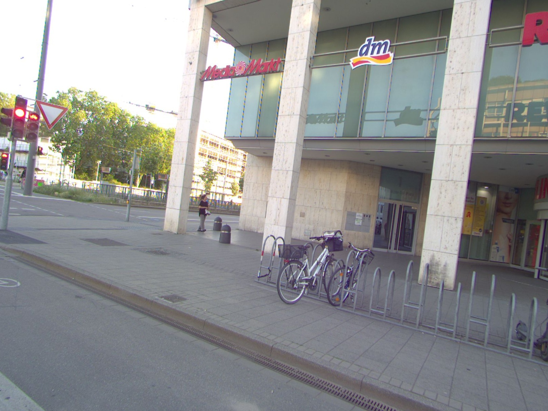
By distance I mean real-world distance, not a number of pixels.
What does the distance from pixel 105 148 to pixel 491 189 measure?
7705 centimetres

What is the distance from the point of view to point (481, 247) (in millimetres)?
20296

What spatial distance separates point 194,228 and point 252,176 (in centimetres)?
441

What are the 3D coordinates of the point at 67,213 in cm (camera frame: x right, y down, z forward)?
(-1025, 40, 1671)

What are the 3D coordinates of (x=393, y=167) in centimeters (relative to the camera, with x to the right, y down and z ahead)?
(589, -182, 1679)

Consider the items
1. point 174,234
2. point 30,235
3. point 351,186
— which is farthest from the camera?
point 351,186

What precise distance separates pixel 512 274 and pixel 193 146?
14457 mm

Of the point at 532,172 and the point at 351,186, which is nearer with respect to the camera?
the point at 532,172

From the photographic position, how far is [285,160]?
1150 centimetres

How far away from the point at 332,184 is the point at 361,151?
334cm

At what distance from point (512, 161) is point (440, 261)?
631 cm

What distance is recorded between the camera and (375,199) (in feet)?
55.9

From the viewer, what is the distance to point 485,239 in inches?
794

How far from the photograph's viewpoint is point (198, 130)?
14397 millimetres

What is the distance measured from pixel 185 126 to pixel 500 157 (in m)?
12.0

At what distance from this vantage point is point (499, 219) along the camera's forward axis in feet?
59.8

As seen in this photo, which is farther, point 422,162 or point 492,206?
point 492,206

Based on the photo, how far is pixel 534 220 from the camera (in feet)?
56.8

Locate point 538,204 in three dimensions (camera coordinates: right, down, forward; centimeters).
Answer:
(1103, -4, 1417)

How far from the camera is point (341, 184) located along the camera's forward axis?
55.6 feet

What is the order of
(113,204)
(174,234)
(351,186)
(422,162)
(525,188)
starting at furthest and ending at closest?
(113,204), (525,188), (351,186), (422,162), (174,234)

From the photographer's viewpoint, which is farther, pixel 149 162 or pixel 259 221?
pixel 149 162

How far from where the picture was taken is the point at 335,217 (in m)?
17.0
